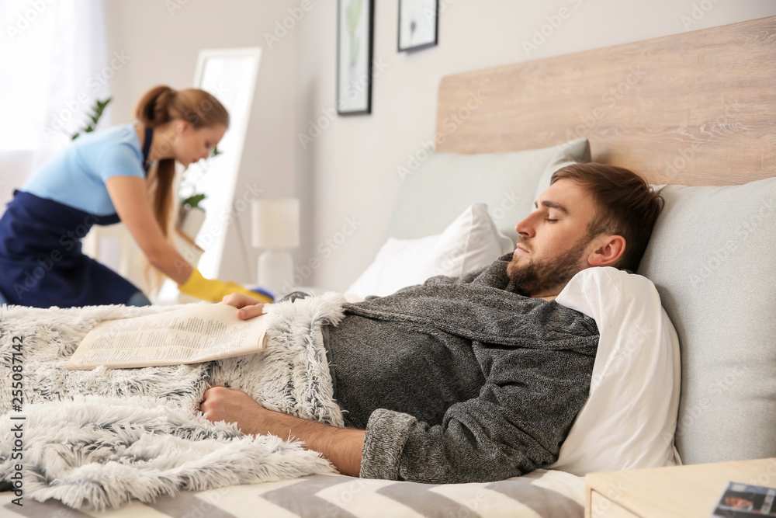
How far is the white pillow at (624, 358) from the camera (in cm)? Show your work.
Edge pixels: (611, 267), (610, 470)
Real size ≈ 29.6 cm
Size in the image = sqrt((611 - 610)^2 + (470 - 267)^2) = 203 px
Focal length ≈ 660 px
Depth = focal length * real size / size in the image = 660 * 29.6 / 203 = 96.2 cm
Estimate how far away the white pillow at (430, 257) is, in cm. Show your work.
Edge pixels: (346, 293), (498, 231)
Real size ≈ 38.1 cm
Size in the image = sqrt((498 - 346)^2 + (293 - 231)^2) = 164 px
Depth = focal length * real size / size in the image = 660 * 38.1 / 164 = 153.3 cm
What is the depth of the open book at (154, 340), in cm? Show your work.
Edge pixels: (78, 344), (266, 327)
Real size ≈ 33.7 cm
Size in the image = sqrt((266 - 78)^2 + (344 - 327)^2) = 189 px
Depth = focal length * real size / size in the image = 660 * 33.7 / 189 = 117.7 cm
